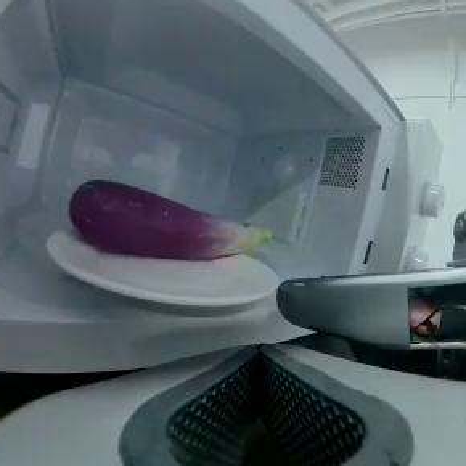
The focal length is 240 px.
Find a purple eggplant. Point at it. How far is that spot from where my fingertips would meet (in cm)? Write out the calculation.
Where the fingertips would meet: pixel (281, 333), depth ≈ 11.0 cm
Purple eggplant: pixel (114, 217), depth ≈ 13.6 cm
Ahead = object depth − fingertip depth = 13.6 − 11.0 = 2.6 cm
Right of the fingertips ≈ -10.1 cm
Down from the fingertips ≈ -5.6 cm
Straight-line distance = √(ahead² + right² + down²) = √(2.6² + (-10.1)² + (-5.6)²) = 11.8 cm
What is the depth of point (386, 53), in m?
1.938
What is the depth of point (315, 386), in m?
0.067
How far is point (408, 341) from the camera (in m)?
0.085
